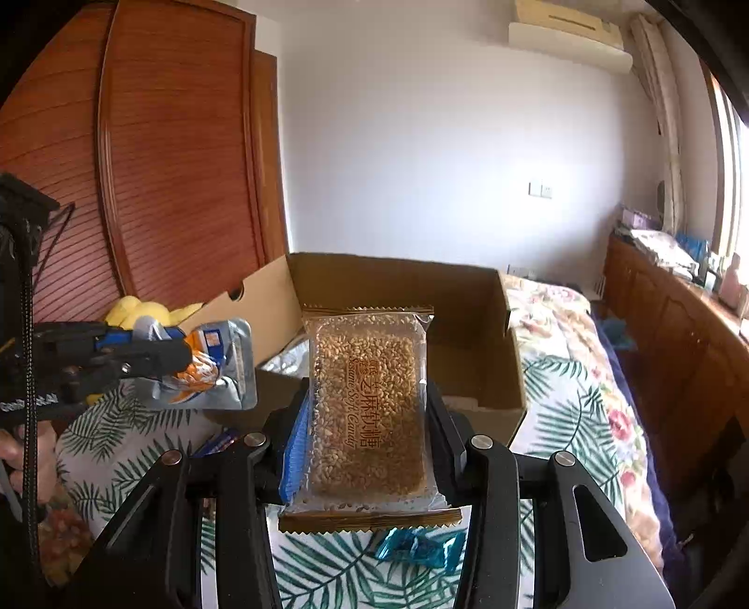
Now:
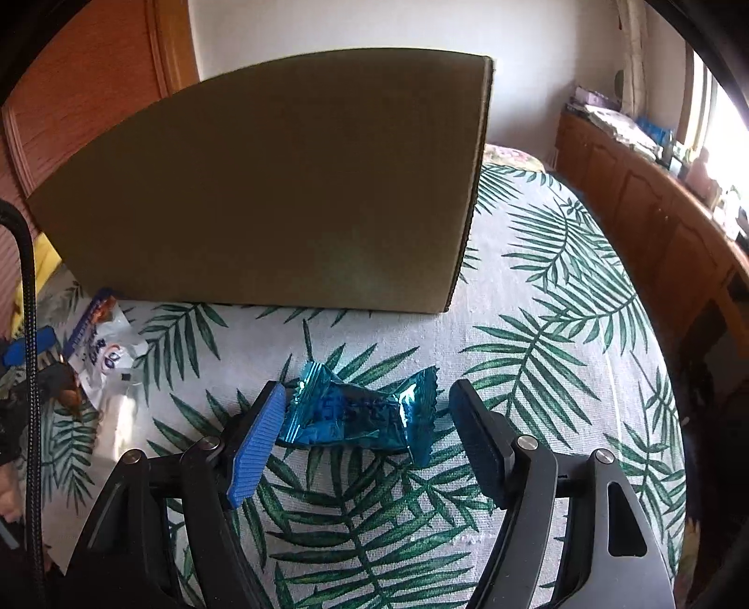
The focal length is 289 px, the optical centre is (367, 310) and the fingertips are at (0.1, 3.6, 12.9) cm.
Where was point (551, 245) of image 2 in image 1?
[562, 441]
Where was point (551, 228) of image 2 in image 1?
[566, 424]
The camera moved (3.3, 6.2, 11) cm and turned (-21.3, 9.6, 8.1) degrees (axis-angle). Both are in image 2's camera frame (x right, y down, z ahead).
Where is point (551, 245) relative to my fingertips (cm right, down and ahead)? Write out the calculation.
Match in image 1: (562, 441)
Lens distortion: too large to triangulate
Depth by eye ~ 18.3 cm
Right of the camera ~ 14.0 cm
Down from the camera ~ -5.0 cm
Offset = (right, down, depth) - fingertips = (14.0, -5.0, 18.3) - (0.1, 3.6, 12.9) = (13.9, -8.6, 5.4) cm
Is that point where the fingertips would close? no
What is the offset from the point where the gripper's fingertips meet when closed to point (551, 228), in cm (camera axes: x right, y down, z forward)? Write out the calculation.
Match in image 1: (566, 424)
Lens distortion: too large to triangulate
Depth by eye ~ 19.8 cm
Right of the camera ~ 15.3 cm
Down from the camera ~ -6.8 cm
Offset = (right, down, depth) - fingertips = (15.3, -6.8, 19.8) - (0.1, 3.6, 12.9) = (15.2, -10.4, 6.9) cm
Is that point where the fingertips would close? no
